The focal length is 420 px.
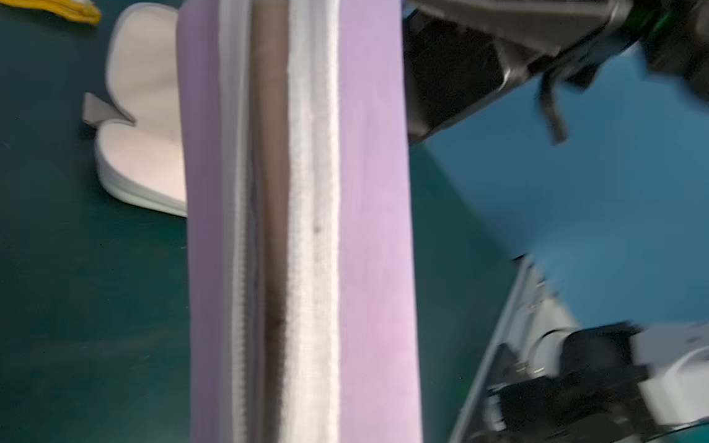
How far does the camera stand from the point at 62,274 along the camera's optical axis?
227 millimetres

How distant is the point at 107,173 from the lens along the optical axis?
0.251 m

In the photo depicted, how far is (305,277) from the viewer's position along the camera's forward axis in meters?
0.069

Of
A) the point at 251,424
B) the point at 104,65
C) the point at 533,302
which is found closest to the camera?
the point at 251,424

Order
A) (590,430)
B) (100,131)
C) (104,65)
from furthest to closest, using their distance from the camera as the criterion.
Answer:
(590,430) > (104,65) > (100,131)

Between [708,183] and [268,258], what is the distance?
68.4cm

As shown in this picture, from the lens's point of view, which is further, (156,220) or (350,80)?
(156,220)

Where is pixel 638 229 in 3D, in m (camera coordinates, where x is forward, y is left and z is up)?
(0.636, -0.385, -0.015)

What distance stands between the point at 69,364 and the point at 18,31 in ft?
0.752

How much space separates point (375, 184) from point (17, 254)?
0.243 metres

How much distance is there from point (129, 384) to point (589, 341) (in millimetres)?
396

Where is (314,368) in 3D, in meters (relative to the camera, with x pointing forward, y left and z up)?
(0.067, 0.007, -0.023)

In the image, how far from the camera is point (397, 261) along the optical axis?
0.251ft

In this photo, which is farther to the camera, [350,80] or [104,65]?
[104,65]

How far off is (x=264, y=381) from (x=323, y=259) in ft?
0.071

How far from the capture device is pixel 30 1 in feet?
0.954

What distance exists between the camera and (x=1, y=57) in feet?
0.866

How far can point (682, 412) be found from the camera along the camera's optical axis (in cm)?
34.7

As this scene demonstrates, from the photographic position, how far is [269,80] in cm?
7.6

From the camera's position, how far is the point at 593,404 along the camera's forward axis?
378 millimetres

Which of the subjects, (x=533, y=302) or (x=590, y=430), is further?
(x=533, y=302)

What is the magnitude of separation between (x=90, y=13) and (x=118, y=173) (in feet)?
0.507

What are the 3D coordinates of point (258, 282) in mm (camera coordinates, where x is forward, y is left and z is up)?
(71, 17, -10)
